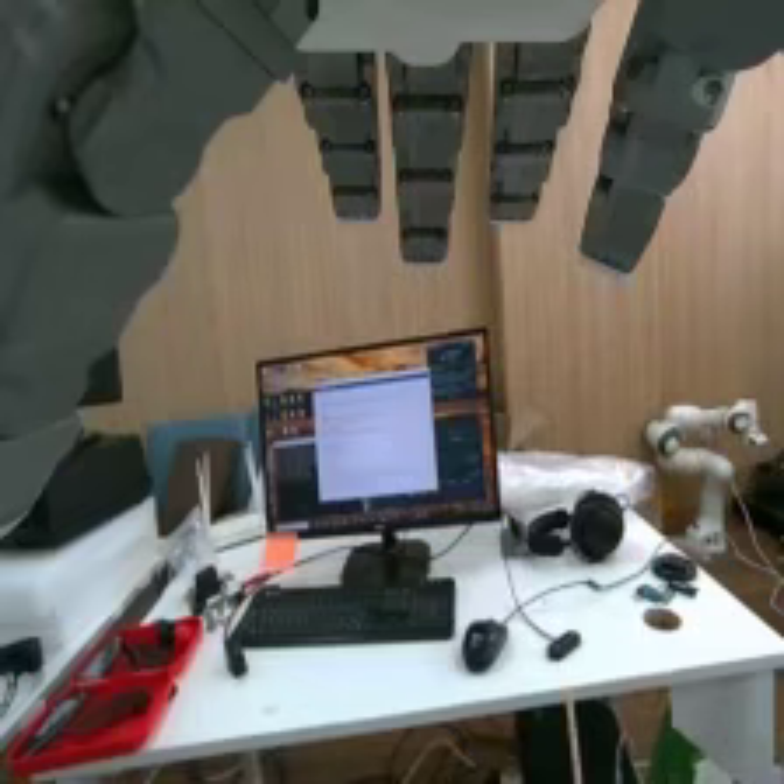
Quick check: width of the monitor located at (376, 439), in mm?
506 millimetres.

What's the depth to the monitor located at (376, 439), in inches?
42.2 inches.

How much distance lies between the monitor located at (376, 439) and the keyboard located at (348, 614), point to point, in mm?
287 millimetres.

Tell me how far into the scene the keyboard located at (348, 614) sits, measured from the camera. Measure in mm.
936 millimetres.

